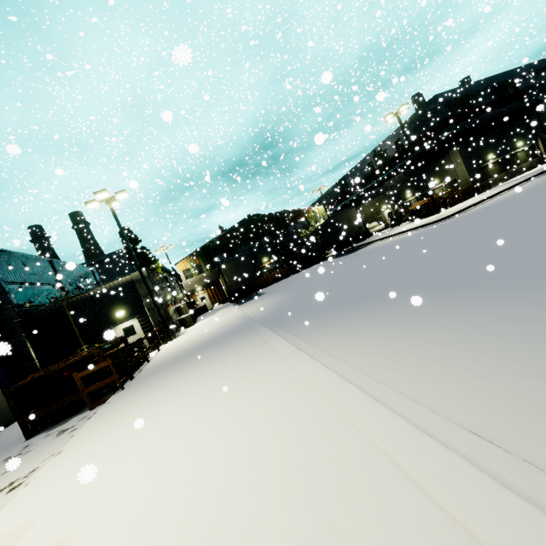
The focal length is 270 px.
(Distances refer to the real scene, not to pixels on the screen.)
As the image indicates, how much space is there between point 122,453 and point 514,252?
9.02 m

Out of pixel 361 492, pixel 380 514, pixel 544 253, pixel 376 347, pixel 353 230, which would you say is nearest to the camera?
pixel 380 514

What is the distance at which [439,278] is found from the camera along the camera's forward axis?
7.01 meters

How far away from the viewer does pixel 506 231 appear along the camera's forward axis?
8.84 m

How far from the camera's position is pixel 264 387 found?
14.5 ft

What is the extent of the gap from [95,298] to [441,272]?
18490 millimetres

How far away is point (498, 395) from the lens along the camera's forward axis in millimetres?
2631

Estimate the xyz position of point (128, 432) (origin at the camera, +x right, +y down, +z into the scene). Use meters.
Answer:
(-2.70, 2.99, 5.10)

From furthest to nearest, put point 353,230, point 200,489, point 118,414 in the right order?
1. point 353,230
2. point 118,414
3. point 200,489

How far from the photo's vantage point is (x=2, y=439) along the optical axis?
10.5m

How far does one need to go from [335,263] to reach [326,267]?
0.93 m

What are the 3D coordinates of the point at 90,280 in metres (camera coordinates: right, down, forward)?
(-18.99, 0.76, 28.47)

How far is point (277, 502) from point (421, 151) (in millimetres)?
35717

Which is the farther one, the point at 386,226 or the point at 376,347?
the point at 386,226

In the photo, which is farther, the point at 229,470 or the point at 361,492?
the point at 229,470

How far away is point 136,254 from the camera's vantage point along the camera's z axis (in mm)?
35156

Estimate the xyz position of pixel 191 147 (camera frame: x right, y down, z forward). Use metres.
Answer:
(-1.15, -1.78, 3.86)

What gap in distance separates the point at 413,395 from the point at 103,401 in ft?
31.5

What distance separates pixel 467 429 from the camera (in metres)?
2.35

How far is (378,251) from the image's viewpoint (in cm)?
1897

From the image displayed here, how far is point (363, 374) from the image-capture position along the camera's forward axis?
3.89 m

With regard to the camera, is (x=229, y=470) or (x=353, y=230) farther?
(x=353, y=230)

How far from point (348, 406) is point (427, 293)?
443cm
